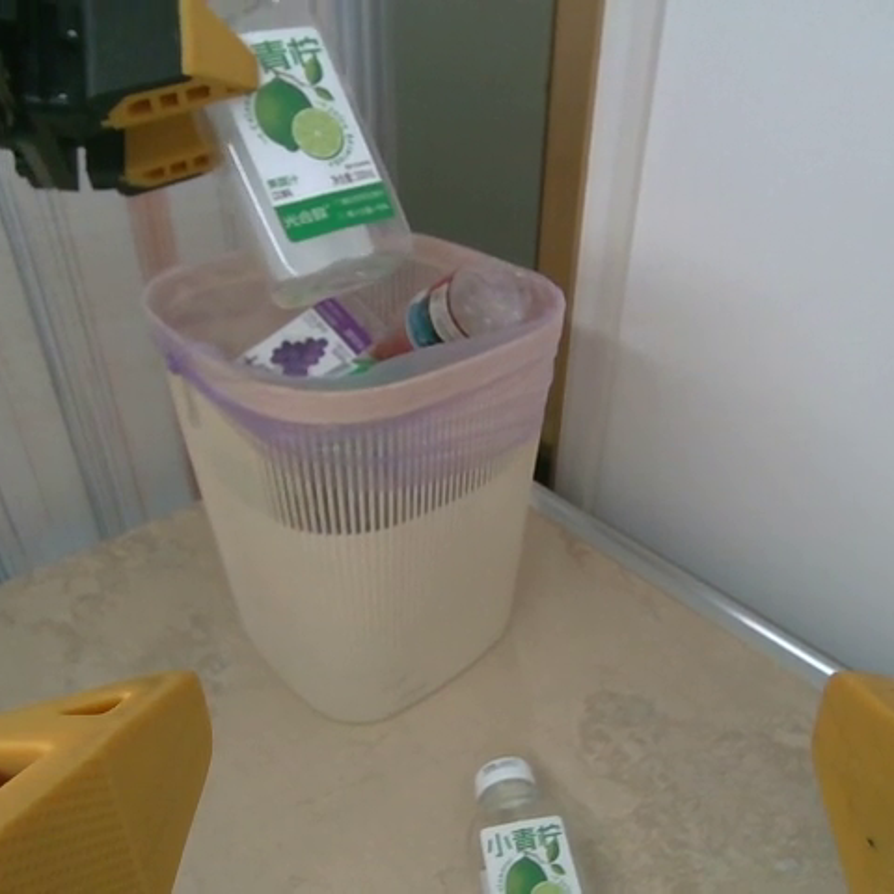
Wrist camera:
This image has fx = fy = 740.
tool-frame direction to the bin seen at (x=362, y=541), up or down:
Down
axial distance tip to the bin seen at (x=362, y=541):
12.3 in
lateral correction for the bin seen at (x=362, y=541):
Left
